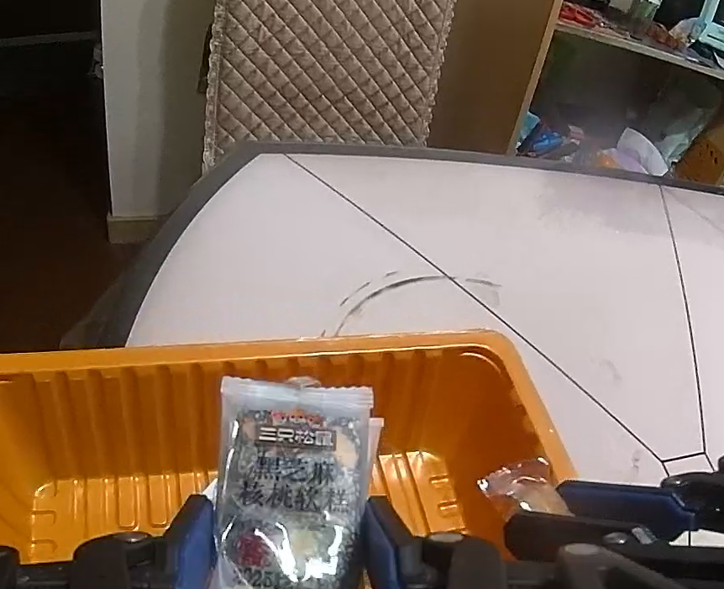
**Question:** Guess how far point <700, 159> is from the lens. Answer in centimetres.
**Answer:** ~131.4 cm

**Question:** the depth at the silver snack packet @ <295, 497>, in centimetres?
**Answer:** ~14.5 cm

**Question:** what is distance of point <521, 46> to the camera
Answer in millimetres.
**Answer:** ~1033 mm

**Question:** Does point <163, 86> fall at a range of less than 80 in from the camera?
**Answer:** yes

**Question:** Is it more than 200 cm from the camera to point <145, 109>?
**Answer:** no

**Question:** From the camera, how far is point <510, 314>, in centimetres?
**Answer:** ~43.9 cm

